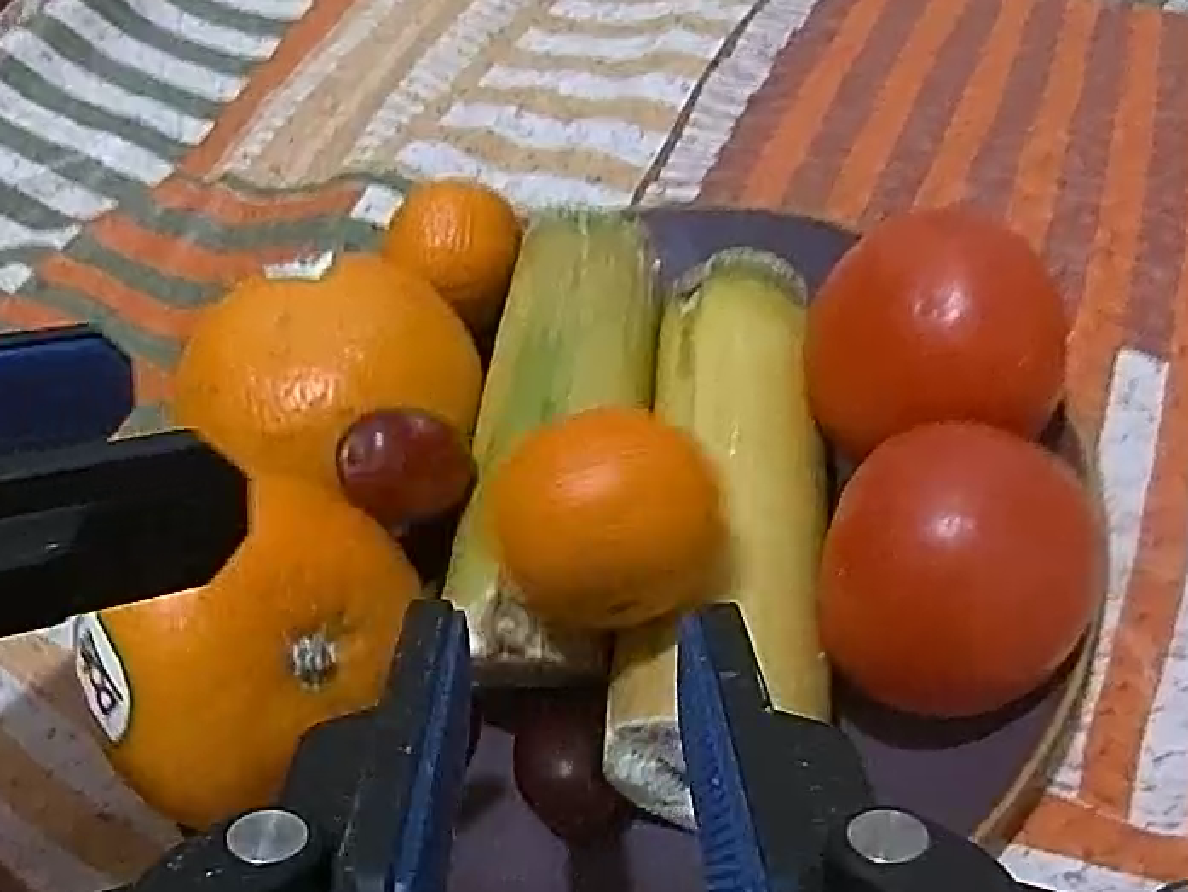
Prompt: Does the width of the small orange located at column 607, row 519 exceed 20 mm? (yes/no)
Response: yes

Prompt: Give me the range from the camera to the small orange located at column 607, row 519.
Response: 153 mm

